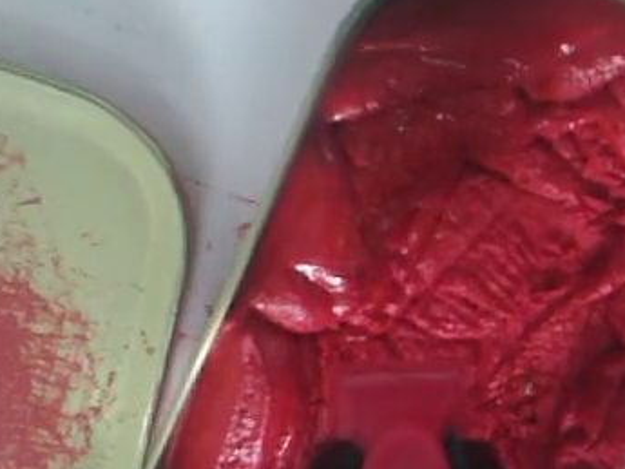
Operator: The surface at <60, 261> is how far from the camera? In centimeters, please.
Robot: Looks like 18.0 cm.
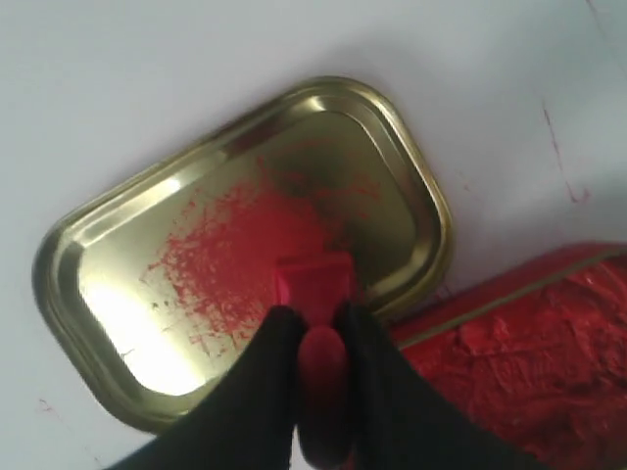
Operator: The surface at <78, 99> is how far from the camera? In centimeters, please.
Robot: Looks like 16.8 cm.
